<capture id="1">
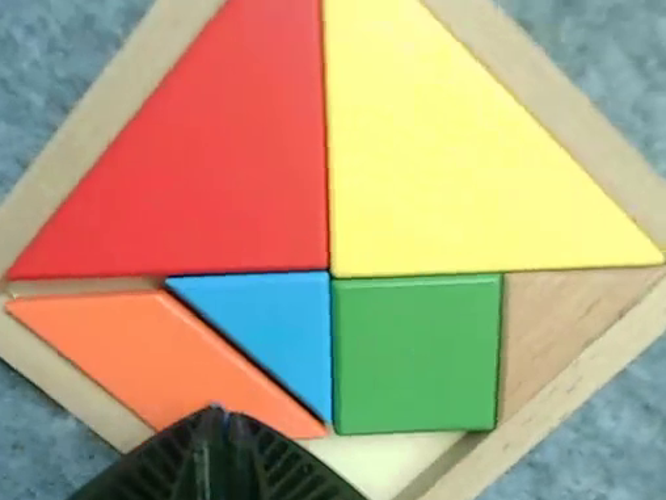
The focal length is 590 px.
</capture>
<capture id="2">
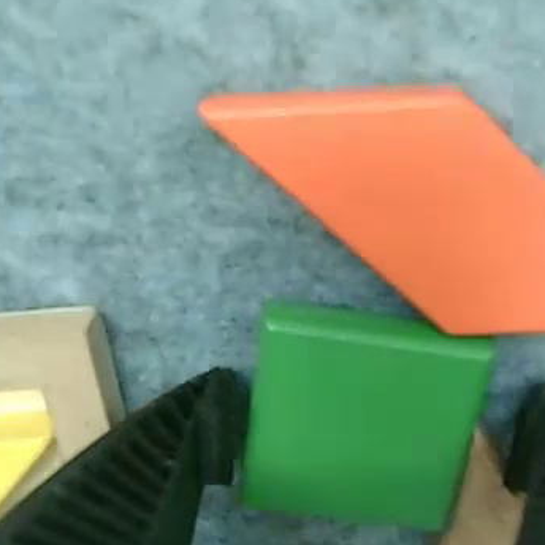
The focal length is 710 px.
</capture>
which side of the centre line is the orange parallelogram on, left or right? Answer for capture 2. right
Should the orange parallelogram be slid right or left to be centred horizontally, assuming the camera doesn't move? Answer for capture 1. right
